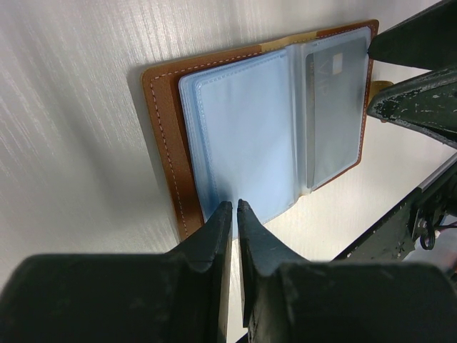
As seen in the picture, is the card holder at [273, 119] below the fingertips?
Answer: no
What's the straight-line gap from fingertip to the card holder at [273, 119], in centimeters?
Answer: 5.1 cm
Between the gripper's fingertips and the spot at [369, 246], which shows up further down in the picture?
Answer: the spot at [369, 246]
